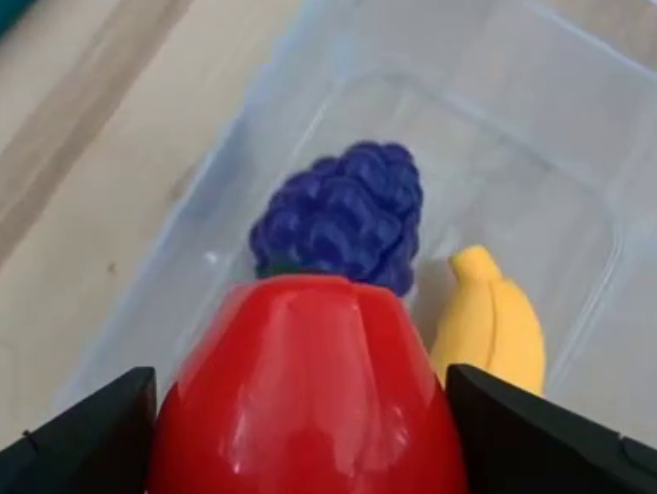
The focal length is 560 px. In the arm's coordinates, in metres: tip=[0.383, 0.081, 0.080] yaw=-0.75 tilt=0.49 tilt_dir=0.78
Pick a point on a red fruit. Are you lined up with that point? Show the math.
Red fruit: at (305, 432)
Spot straight below the gripper: (301, 388)
Offset right in the picture ≈ -0.003 m
Offset up in the picture ≈ -0.006 m
Picture right, in the arm's axes = (cos(yaw), sin(yaw)) = (cos(-0.75), sin(-0.75)) = (0.732, -0.682)
Picture up, in the arm's axes = (-sin(yaw), cos(yaw)) = (0.682, 0.732)
Move = offset right × picture right + offset up × picture up = -0.003 × (0.732, -0.682) + (-0.006) × (0.682, 0.732) = (-0.006, -0.002) m
Target = tip + move = (0.383, 0.081) + (-0.006, -0.002) = (0.377, 0.079) m
Length of the move = √((-0.006)² + (-0.002)²) = 0.006 m
Lined up (within 0.02 m)? 0.006 < 0.02, so yes
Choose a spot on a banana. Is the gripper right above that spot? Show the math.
Banana: at (487, 334)
Spot straight below the gripper: (301, 388)
Offset right in the picture ≈ 0.059 m
Offset up in the picture ≈ 0.013 m
Picture right, in the arm's axes = (cos(yaw), sin(yaw)) = (cos(-0.75), sin(-0.75)) = (0.732, -0.682)
Picture up, in the arm's axes = (-sin(yaw), cos(yaw)) = (0.682, 0.732)
Move = offset right × picture right + offset up × picture up = 0.059 × (0.732, -0.682) + 0.013 × (0.682, 0.732) = (0.052, -0.031) m
Target = tip + move = (0.383, 0.081) + (0.052, -0.031) = (0.435, 0.050) m
Length of the move = √(0.052² + (-0.031)²) = 0.061 m
Lined up (within 0.02 m)? 0.061 ≥ 0.02, so no
